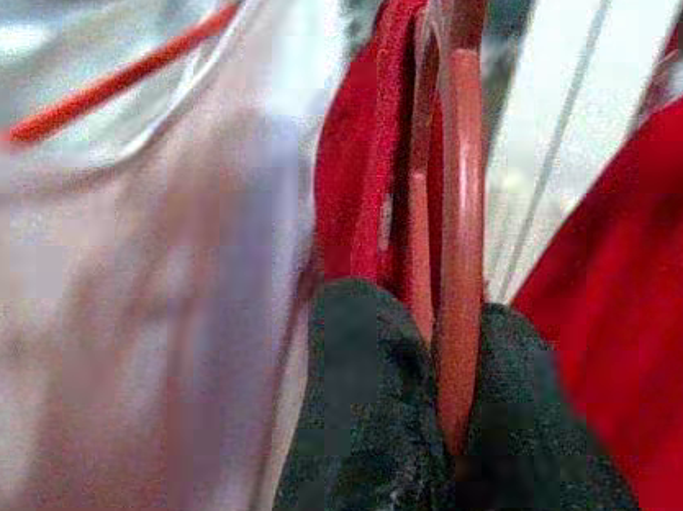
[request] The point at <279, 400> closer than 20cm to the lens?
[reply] No.
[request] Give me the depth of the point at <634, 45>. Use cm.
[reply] 57.8cm.
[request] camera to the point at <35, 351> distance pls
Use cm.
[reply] 30.6cm.
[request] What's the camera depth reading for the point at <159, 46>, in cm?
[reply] 31.2cm.
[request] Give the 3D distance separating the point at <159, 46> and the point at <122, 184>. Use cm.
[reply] 6.6cm.
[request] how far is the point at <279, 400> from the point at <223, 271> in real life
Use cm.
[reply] 9.4cm.
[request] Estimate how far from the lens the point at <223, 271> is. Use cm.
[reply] 35.5cm.
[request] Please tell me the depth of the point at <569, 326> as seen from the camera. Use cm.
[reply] 29.3cm.
